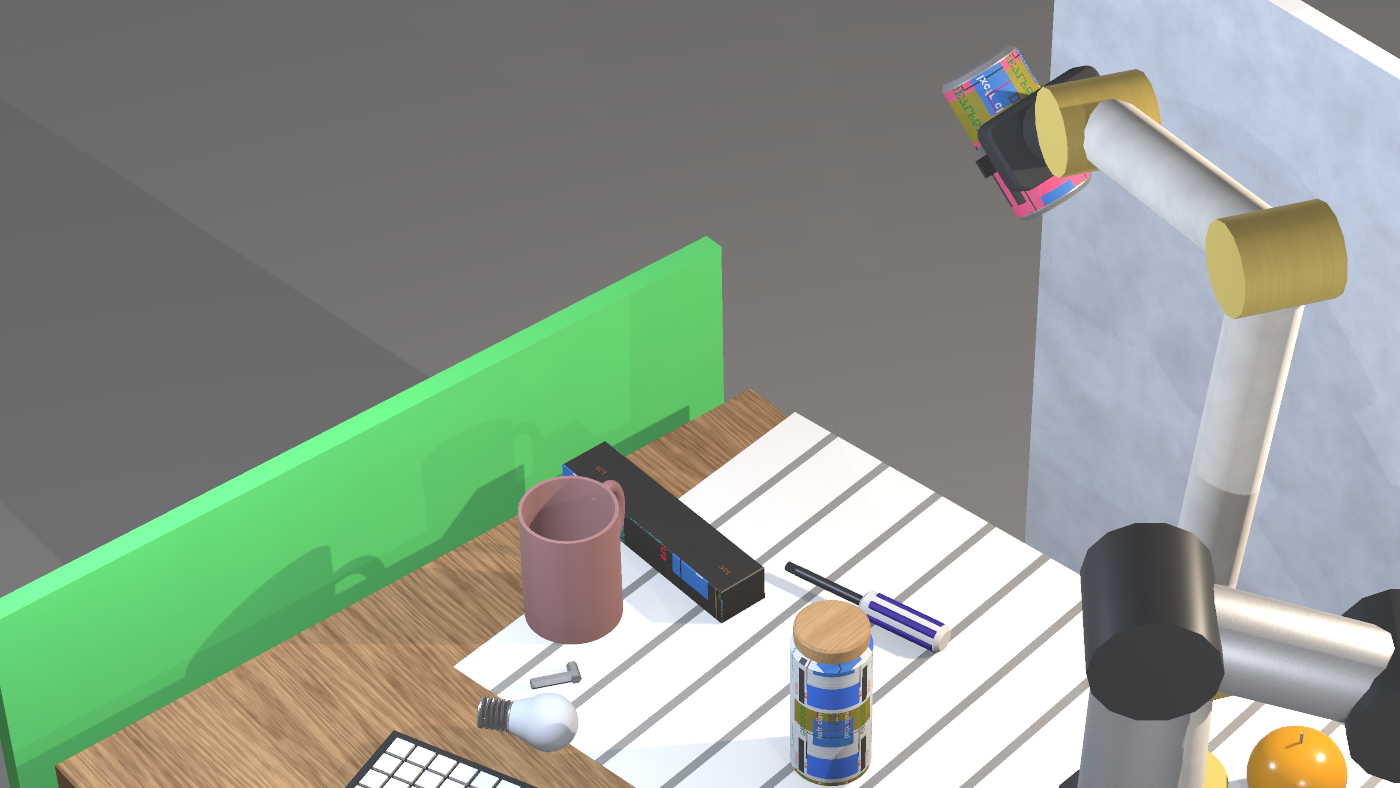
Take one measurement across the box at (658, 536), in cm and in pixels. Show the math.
Physical size ≈ 5.6 cm
Opposite edges: (642, 557), (684, 504)
Size in pixels = √((684 − 642)² + (557 − 504)²) = 68 px
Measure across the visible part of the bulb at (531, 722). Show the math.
Physical size ≈ 8.1 cm
Opposite edges: (476, 722), (578, 722)
Size in pixels = 578 − 476 = 102 px
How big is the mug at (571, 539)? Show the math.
Physical size ≈ 13.4 cm
Opposite edges: (571, 476), (571, 644)
Size in pixels = 644 − 476 = 168 px
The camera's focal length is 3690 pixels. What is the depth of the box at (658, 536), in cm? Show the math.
Depth = focal length × physical size ÷ size in pixels = 3690 × 5.6 ÷ 68 = 303.9 cm
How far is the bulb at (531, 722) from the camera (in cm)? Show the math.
Depth = focal length × physical size ÷ size in pixels = 3690 × 8.1 ÷ 102 = 293.0 cm
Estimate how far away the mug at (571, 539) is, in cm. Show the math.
Depth = focal length × physical size ÷ size in pixels = 3690 × 13.4 ÷ 168 = 294.3 cm
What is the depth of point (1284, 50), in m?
2.99
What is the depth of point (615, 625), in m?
2.96
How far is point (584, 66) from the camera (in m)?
4.81
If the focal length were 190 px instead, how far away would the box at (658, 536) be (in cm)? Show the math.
Depth = focal length × physical size ÷ size in pixels = 190 × 5.6 ÷ 68 = 15.6 cm
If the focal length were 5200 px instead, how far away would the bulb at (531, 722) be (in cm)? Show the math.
Depth = focal length × physical size ÷ size in pixels = 5200 × 8.1 ÷ 102 = 412.9 cm
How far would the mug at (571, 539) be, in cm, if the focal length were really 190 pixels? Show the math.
Depth = focal length × physical size ÷ size in pixels = 190 × 13.4 ÷ 168 = 15.2 cm
